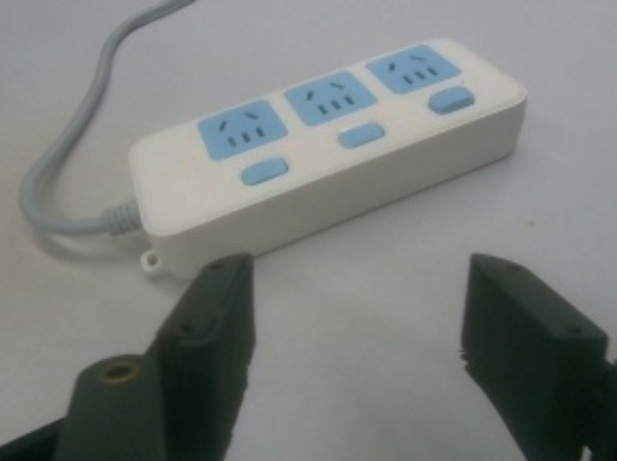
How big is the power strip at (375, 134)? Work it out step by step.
Physical span: about 16.4 cm
Opposite edges: (141, 216), (518, 85)
Span in the image = sqrt((518 - 141)^2 + (216 - 85)^2) = 399 px
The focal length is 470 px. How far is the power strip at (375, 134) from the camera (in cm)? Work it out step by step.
Depth = focal length * physical span / span in the image = 470 * 16.4 / 399 = 19.3 cm
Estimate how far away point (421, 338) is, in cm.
16.0
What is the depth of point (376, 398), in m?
0.149
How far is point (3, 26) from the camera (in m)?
0.395
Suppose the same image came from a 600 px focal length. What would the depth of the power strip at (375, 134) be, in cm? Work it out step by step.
Depth = focal length * physical span / span in the image = 600 * 16.4 / 399 = 24.7 cm
